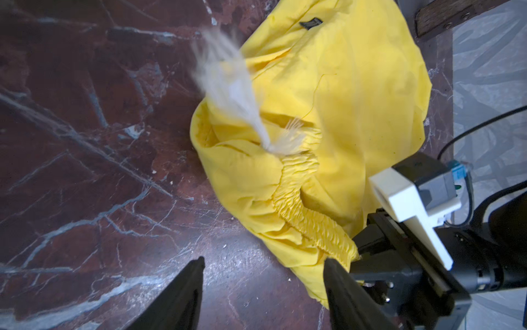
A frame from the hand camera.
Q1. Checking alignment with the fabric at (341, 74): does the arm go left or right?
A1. Hmm, right.

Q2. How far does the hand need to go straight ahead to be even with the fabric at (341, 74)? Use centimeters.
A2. Roughly 20.3 centimeters ahead of the tips.

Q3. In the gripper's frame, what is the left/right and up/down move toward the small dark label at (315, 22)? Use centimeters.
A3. Move the gripper 6.1 centimeters to the right and 12.8 centimeters up.

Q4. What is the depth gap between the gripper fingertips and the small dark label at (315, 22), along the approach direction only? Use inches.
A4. 7.5 inches along the approach axis.

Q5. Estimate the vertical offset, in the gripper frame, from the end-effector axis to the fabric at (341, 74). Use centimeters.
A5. The gripper's vertical error to the fabric at (341, 74), expressed in its own frame, is 7.6 centimeters up.

